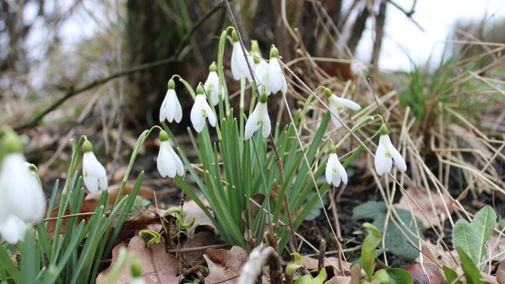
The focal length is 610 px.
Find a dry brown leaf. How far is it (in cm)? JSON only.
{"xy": [151, 269], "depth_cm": 34.5}
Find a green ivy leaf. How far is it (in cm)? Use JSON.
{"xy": [391, 229], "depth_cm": 42.9}
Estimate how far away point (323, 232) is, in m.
0.451
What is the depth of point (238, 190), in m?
0.375
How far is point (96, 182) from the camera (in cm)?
30.1
